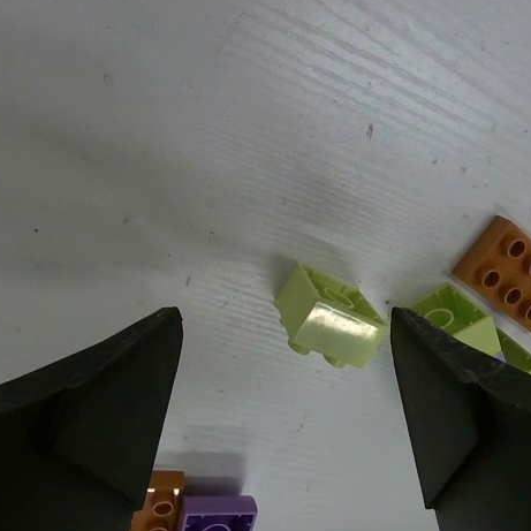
Carrying the purple brick at <209, 515> to the small pale yellow-green plastic brick at <328, 319> means a horizontal move to the right in the frame.
the on-screen vertical direction for getting the purple brick at <209, 515> to the small pale yellow-green plastic brick at <328, 319> is up
